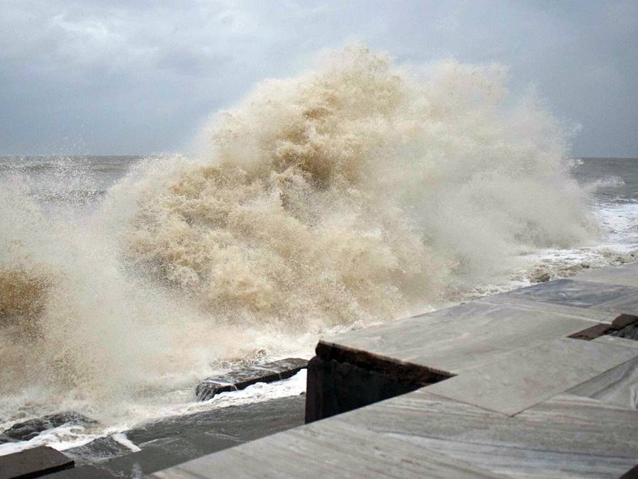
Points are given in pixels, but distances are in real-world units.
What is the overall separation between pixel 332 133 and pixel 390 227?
5.47 feet

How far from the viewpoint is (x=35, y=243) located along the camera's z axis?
6.30m

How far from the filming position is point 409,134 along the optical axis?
9.96 meters

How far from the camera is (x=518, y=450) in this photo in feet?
5.62

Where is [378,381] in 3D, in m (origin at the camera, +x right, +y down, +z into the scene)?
(0.22, 0.53, 2.44)

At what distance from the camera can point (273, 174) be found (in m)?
8.59

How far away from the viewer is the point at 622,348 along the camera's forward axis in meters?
2.69

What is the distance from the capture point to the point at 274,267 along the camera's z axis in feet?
23.9

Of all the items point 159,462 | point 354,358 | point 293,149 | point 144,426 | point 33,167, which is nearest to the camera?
point 354,358

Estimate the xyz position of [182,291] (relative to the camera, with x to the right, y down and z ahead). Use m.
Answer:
(-1.46, 0.55, 6.85)

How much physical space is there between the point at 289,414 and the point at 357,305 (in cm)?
340

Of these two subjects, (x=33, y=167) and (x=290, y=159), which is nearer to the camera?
(x=290, y=159)

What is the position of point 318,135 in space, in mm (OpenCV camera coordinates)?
(-8, -1445, 9009)

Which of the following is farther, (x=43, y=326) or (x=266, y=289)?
(x=266, y=289)

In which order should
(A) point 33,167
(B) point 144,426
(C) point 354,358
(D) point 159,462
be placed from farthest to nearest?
(A) point 33,167 → (B) point 144,426 → (D) point 159,462 → (C) point 354,358

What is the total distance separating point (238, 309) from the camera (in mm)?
6645

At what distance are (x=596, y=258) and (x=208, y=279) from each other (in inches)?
270

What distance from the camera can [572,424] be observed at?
74.6 inches

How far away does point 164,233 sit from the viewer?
7619mm

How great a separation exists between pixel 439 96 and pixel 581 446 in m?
10.7

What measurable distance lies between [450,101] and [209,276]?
6.86 metres

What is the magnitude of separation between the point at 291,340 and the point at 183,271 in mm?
1648
